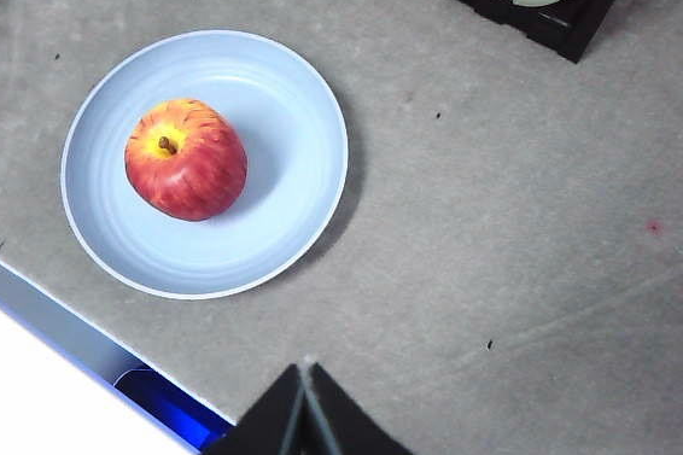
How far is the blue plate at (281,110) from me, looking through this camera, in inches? Roughly 15.4 inches.
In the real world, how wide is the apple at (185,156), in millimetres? Roughly 74 millimetres.
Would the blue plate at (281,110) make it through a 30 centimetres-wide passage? Yes.
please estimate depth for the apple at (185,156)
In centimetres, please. Roughly 32.3 centimetres.
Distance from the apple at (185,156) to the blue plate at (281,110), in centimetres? Roughly 10.0 centimetres.
